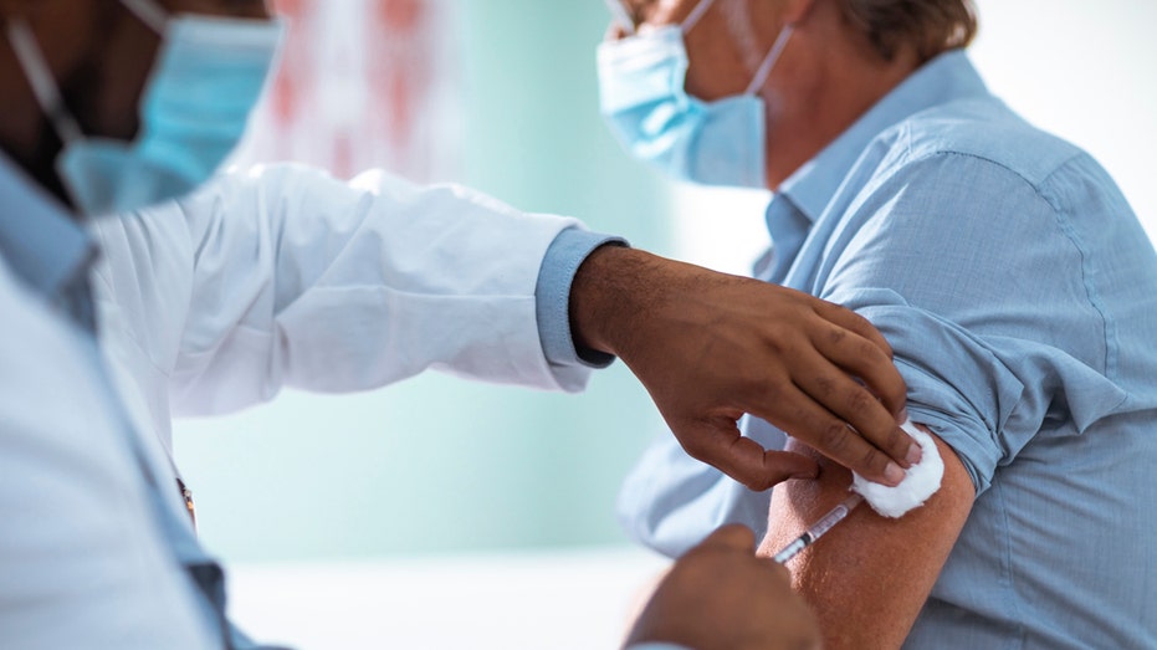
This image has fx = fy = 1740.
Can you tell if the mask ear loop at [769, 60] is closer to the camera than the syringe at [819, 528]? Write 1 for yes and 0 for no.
0
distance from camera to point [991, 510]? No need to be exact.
It's about 93 centimeters away.
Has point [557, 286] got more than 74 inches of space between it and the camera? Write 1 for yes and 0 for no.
0
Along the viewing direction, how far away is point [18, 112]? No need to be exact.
77 centimeters, roughly.
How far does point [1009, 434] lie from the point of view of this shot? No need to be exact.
That's 93 centimeters.
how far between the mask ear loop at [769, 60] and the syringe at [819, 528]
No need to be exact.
It comes to 46 centimeters.
